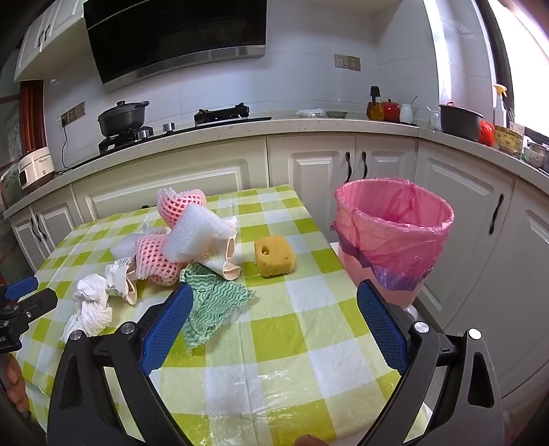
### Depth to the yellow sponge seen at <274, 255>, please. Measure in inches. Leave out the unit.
11.8

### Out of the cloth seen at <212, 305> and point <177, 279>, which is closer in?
cloth seen at <212, 305>

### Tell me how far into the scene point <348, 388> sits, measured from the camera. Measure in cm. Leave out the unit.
15.3

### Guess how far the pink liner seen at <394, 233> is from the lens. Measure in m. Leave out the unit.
0.261

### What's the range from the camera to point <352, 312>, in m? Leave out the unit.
0.234

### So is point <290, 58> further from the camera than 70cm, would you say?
yes

